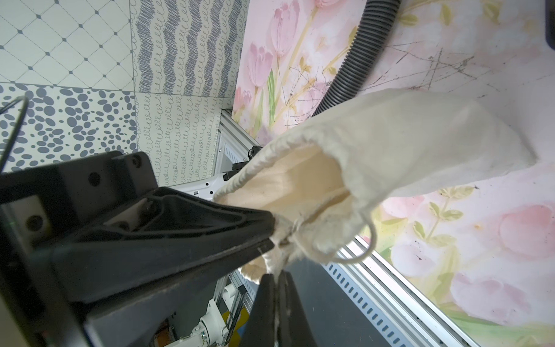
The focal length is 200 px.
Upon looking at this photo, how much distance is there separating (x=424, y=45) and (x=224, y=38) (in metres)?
0.513

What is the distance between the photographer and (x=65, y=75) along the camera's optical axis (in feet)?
1.378

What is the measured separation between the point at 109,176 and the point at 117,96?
1.746 ft

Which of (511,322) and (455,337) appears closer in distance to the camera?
(511,322)

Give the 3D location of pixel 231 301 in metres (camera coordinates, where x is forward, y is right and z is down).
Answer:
(0.857, -0.194, 0.496)

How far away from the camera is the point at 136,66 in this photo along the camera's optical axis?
489 millimetres

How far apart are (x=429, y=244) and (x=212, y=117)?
664mm

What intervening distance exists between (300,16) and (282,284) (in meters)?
0.480

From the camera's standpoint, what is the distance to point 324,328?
0.515 meters

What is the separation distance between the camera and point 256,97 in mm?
562

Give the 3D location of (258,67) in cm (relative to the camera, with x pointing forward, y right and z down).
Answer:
(53.6, -5.2, -26.4)

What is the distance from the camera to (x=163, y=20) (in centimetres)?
47.3

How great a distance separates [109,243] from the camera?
75 mm

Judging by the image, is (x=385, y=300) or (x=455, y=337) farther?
(x=385, y=300)

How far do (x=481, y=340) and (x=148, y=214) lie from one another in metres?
0.446

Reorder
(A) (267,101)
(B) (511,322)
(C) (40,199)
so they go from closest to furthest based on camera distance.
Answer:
(C) (40,199) < (B) (511,322) < (A) (267,101)

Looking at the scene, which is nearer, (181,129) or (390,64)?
(390,64)

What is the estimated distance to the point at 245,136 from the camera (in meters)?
0.628

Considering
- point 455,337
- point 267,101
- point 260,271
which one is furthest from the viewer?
point 267,101

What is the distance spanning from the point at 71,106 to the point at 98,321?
0.585 meters

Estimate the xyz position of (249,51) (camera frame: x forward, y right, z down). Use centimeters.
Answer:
(55.4, -7.9, -31.6)

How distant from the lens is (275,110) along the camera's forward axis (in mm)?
515

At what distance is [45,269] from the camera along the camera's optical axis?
0.232 feet
